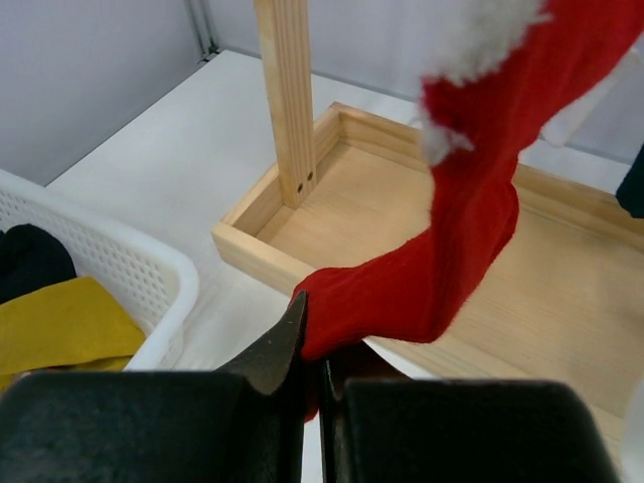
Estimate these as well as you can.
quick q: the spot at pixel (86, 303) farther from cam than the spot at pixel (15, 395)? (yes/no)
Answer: Yes
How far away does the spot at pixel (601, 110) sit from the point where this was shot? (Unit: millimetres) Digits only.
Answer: 480
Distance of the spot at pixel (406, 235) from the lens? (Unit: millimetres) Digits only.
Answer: 422
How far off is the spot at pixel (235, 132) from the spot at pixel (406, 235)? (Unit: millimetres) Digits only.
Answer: 282
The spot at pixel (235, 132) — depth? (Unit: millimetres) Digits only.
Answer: 544
